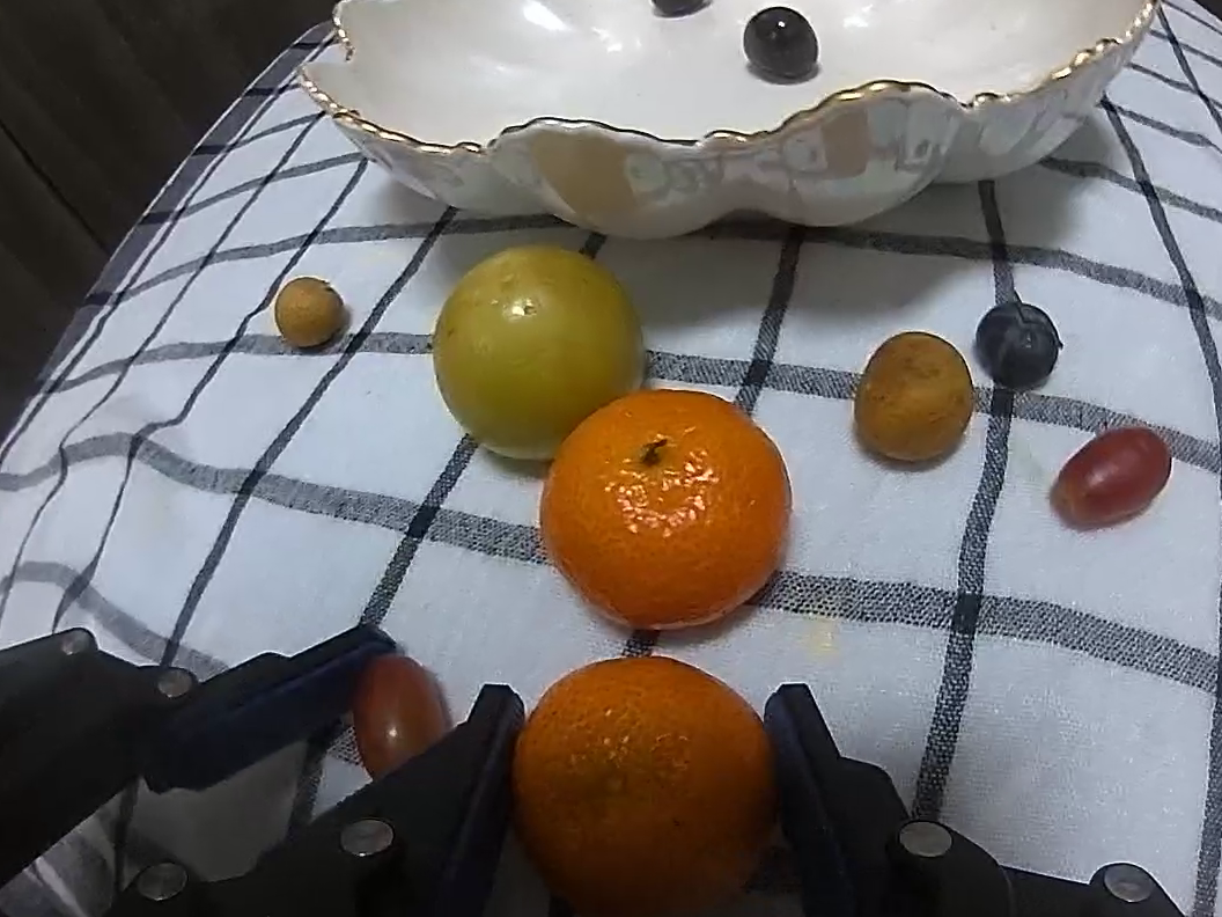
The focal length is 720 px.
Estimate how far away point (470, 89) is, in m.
0.243
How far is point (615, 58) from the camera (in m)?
0.251
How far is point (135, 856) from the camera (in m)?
0.133
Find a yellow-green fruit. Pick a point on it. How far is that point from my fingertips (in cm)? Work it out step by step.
Where the fingertips would meet: pixel (649, 705), depth ≈ 12.9 cm
Yellow-green fruit: pixel (539, 342), depth ≈ 14.0 cm
Ahead = object depth - fingertip depth = 14.0 - 12.9 = 1.1 cm
Right of the fingertips ≈ -2.2 cm
Down from the fingertips ≈ -7.0 cm
Distance = √(ahead² + right² + down²) = √(1.1² + (-2.2)² + (-7.0)²) = 7.4 cm
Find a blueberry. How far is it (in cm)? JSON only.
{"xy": [1015, 342], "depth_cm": 14.5}
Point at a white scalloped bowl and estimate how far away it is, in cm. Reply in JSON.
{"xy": [520, 81], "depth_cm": 25.2}
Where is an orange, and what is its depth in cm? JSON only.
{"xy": [642, 771], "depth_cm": 9.4}
